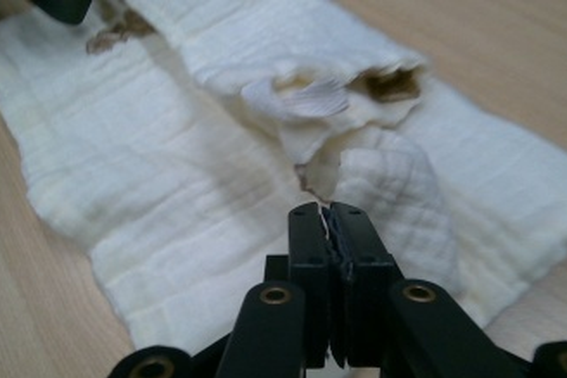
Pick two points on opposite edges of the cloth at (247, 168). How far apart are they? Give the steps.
True size ≈ 21.9 cm
Edges: (28, 189), (544, 140)
Size in pixels = √((544 - 28)² + (189 - 140)²) = 518 px
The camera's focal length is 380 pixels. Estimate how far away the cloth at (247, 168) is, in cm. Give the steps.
Depth = focal length · true size / size in pixels = 380 · 21.9 / 518 = 16.1 cm
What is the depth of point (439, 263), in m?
0.107
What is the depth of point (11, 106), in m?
0.193
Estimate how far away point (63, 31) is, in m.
0.219
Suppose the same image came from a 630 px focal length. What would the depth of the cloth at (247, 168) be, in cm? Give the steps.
Depth = focal length · true size / size in pixels = 630 · 21.9 / 518 = 26.6 cm
